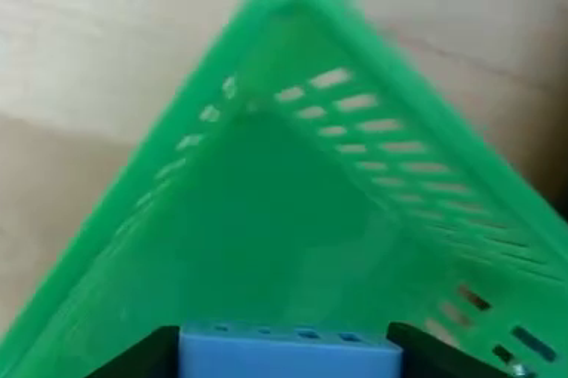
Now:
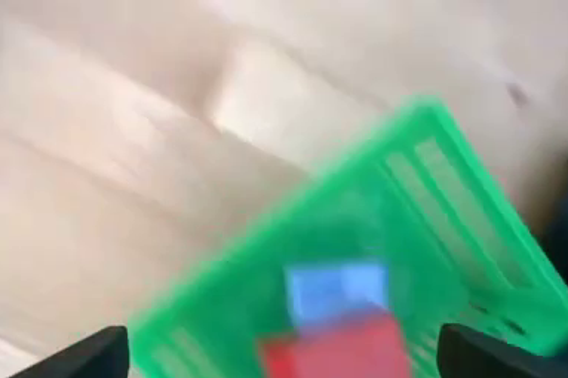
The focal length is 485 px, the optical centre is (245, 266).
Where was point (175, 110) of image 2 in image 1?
out of view
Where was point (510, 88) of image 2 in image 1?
out of view
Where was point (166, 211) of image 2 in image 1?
out of view
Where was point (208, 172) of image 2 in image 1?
out of view
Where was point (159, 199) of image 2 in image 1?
out of view
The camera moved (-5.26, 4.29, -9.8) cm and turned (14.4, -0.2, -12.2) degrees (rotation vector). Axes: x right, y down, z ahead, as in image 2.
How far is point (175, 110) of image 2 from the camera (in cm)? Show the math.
Match in image 1: out of view, so can't triangulate
Depth by eye ≈ 23.2 cm
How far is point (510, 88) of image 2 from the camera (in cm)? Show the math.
Match in image 1: out of view, so can't triangulate
Depth by eye ≈ 23.9 cm
